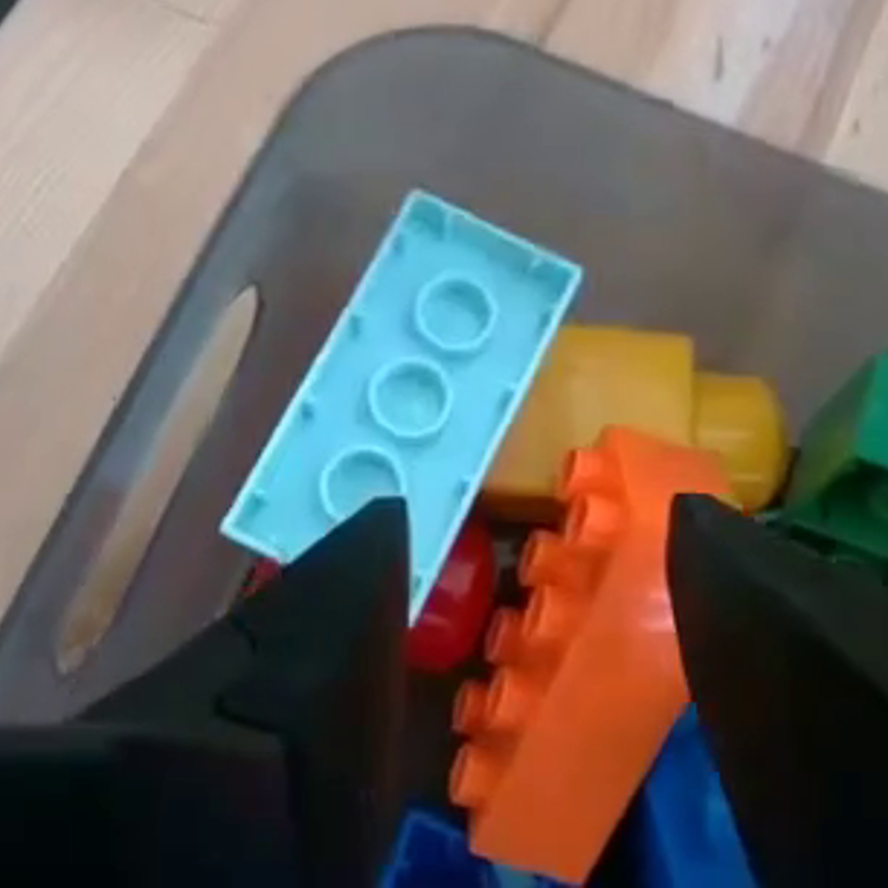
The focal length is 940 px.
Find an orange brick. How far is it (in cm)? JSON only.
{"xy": [567, 724], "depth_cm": 13.4}
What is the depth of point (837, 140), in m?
0.223
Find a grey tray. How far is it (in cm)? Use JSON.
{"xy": [741, 251], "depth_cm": 14.2}
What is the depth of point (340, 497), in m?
0.145
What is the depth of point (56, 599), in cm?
11.7
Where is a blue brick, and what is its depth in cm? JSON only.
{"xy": [425, 367], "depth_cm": 14.8}
